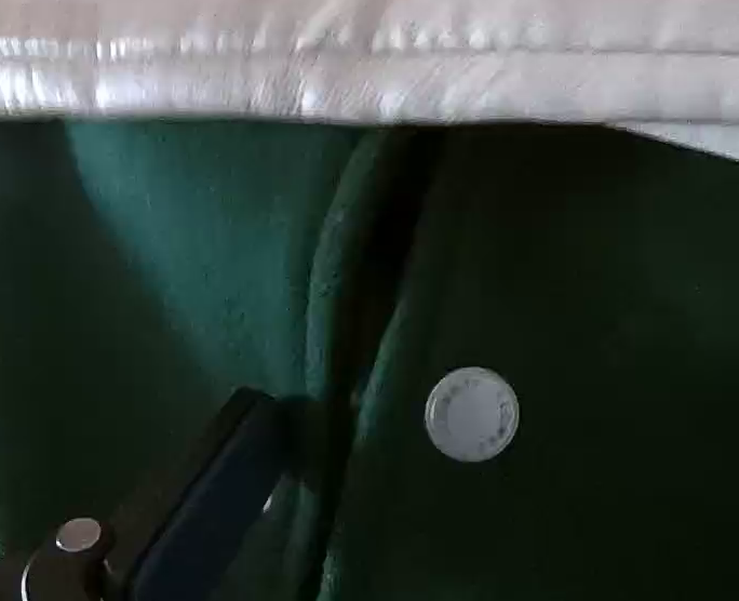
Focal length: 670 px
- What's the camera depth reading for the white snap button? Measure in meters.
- about 0.11 m
